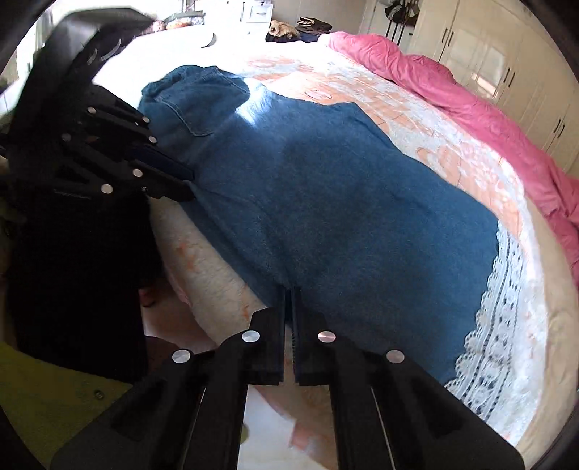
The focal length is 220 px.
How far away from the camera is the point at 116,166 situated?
0.331 feet

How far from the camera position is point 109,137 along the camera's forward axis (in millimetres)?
106

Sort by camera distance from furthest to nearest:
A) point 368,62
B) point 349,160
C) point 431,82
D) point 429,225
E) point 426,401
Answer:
point 368,62, point 431,82, point 349,160, point 429,225, point 426,401

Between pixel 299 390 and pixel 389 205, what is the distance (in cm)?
14.3

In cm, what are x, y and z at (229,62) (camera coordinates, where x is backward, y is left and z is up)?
(-41.5, 14.7, 44.1)

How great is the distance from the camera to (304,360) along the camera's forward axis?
69 millimetres

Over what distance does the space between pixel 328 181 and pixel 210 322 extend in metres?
0.136

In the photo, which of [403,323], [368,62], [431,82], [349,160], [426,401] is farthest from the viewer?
[368,62]

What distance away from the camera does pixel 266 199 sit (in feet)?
0.506

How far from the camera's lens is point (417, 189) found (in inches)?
6.25

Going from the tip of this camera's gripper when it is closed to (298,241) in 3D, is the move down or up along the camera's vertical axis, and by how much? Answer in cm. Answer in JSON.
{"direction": "up", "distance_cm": 3.4}

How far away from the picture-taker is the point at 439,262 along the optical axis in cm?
13.2

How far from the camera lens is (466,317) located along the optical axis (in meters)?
0.112

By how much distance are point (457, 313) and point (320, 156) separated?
0.164 m

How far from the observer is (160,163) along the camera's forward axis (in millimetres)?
142

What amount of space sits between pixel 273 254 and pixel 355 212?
2.60 inches

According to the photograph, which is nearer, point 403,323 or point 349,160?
point 403,323

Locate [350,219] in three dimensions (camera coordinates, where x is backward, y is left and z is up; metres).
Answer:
(-0.149, -0.044, 0.013)

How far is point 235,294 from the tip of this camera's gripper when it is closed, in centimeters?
3.6

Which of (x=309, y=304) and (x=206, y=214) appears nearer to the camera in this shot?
(x=309, y=304)

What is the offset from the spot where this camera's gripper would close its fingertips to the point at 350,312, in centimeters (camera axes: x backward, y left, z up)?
(1.4, -3.4, -0.5)

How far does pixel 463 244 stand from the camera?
140 mm

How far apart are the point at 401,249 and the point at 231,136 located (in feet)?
0.565

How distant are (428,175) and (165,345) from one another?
43.7 cm

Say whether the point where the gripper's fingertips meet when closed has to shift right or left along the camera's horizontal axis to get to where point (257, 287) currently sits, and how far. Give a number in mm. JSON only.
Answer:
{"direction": "left", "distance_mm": 20}

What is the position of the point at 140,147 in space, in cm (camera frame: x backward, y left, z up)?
(-12.8, 10.9, 6.7)
